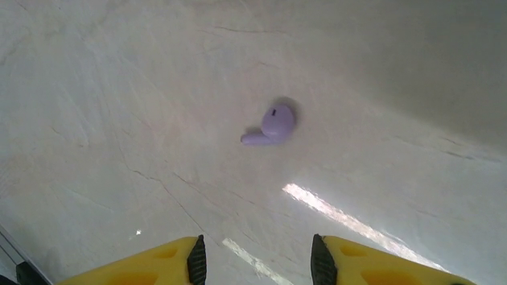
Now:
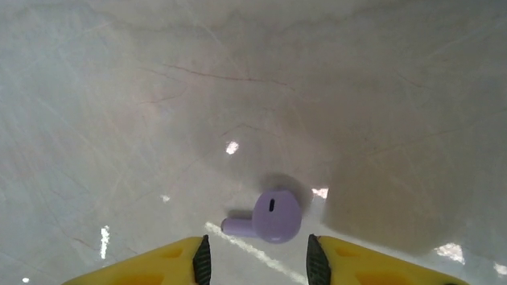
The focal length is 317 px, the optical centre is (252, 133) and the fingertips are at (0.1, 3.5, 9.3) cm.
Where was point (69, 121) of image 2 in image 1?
[145, 73]
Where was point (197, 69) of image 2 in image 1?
[233, 27]
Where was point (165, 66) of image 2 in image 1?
[213, 27]
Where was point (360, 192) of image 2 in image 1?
[332, 103]
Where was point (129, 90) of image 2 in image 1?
[188, 46]
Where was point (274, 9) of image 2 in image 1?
out of view
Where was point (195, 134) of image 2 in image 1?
[228, 73]
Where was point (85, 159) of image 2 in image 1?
[151, 102]
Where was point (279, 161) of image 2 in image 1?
[281, 86]
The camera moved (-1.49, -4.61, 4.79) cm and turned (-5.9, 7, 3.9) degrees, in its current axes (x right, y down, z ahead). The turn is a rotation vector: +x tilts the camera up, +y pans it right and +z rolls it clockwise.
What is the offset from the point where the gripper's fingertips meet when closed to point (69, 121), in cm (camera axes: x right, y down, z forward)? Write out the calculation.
Match in image 1: (145, 73)
Lens distortion: small
Corrected for the turn = (145, 73) rotated by (5.9, -7, -3.9) degrees = (91, 44)
Parallax in y = 44 - 121 = -77 px
Pixels from centre = 44 - 133 = -89 px
Depth = (focal length * move down - pixels from centre * move ahead) / parallax = (317 * (-4.61) - (-89) * 4.79) / (-77) = (-1461.37 - (-426.31)) / (-77) = -1035.06 / (-77) = 13.4 cm
Right of the camera = (x - centre x) * depth / focal length = (69 - 252) * 13.4 / 317 = -7.7 cm
Down from the camera = (y - centre y) * depth / focal length = (121 - 133) * 13.4 / 317 = -0.5 cm
Offset = (right, down, depth) - fingertips = (-7.7, -0.5, 13.4) - (0.1, 3.5, 9.3) = (-7.8, -4.0, 4.1) cm
Would closing now pinch that exact spot? no
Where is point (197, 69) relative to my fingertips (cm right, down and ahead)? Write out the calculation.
Match in image 1: (233, 27)
Lens distortion: small
Corrected for the turn = (233, 27) rotated by (5.9, -7, -3.9) degrees = (183, -10)
Parallax in y = -10 - 69 = -79 px
Pixels from centre = -10 - 133 = -143 px
Depth = (focal length * move down - pixels from centre * move ahead) / parallax = (317 * (-4.61) - (-143) * 4.79) / (-79) = (-1461.37 - (-684.97)) / (-79) = -776.4 / (-79) = 9.8 cm
Right of the camera = (x - centre x) * depth / focal length = (197 - 252) * 9.8 / 317 = -1.7 cm
Down from the camera = (y - centre y) * depth / focal length = (69 - 133) * 9.8 / 317 = -2.0 cm
Offset = (right, down, depth) - fingertips = (-1.7, -2.0, 9.8) - (0.1, 3.5, 9.3) = (-1.8, -5.5, 0.5) cm
Would closing now pinch that exact spot? no
